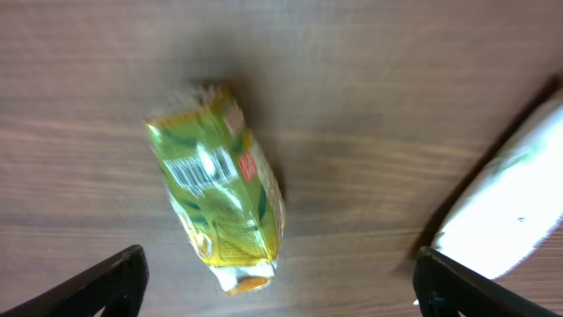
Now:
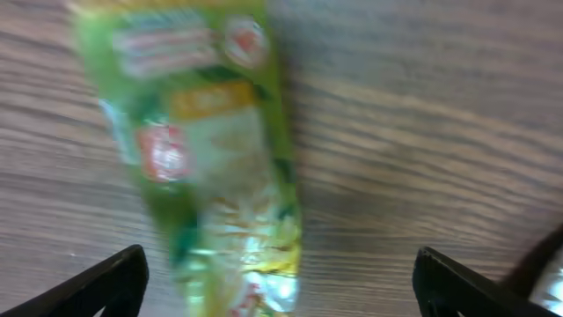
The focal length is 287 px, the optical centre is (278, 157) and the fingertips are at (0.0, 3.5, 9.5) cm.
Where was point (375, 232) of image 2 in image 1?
[324, 221]
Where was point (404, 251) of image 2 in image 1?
[345, 231]
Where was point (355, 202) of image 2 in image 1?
[310, 204]
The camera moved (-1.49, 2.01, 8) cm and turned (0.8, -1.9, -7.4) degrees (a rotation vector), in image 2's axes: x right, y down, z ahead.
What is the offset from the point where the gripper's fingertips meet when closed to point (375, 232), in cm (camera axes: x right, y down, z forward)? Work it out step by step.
Match in image 1: (324, 221)
Lens distortion: small
Corrected for the turn = (324, 221) rotated by (-0.8, 1.9, 7.4) degrees = (325, 232)
Disparity in x = 325 - 375 = -50 px
Pixels from centre = 325 - 278 = 47 px
Depth = (focal length × move right - pixels from centre × move ahead) / disparity = (287 × (-1.49) - 47 × 8) / (-50) = (-427.63 - 376) / (-50) = -803.63 / (-50) = 16.1 cm
Right of the camera = (x - centre x) × depth / focal length = (375 - 278) × 16.1 / 287 = 5.4 cm
Down from the camera = (y - centre y) × depth / focal length = (232 - 157) × 16.1 / 287 = 4.2 cm
From the fingertips = (right, down, depth) - fingertips = (5.4, 4.2, 16.1) - (0.0, 3.5, 9.5) = (5.4, 0.7, 6.6) cm
Would the fingertips close on that exact spot? no
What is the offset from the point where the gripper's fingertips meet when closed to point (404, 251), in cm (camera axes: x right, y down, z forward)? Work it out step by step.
Match in image 1: (345, 231)
Lens distortion: small
Corrected for the turn = (345, 231) rotated by (-0.8, 1.9, 7.4) degrees = (345, 245)
Disparity in x = 345 - 404 = -59 px
Pixels from centre = 345 - 278 = 67 px
Depth = (focal length × move right - pixels from centre × move ahead) / disparity = (287 × (-1.49) - 67 × 8) / (-59) = (-427.63 - 536) / (-59) = -963.63 / (-59) = 16.3 cm
Right of the camera = (x - centre x) × depth / focal length = (404 - 278) × 16.3 / 287 = 7.2 cm
Down from the camera = (y - centre y) × depth / focal length = (251 - 157) × 16.3 / 287 = 5.3 cm
From the fingertips = (right, down, depth) - fingertips = (7.2, 5.3, 16.3) - (0.0, 3.5, 9.5) = (7.2, 1.8, 6.8) cm
Would the fingertips close on that exact spot? no
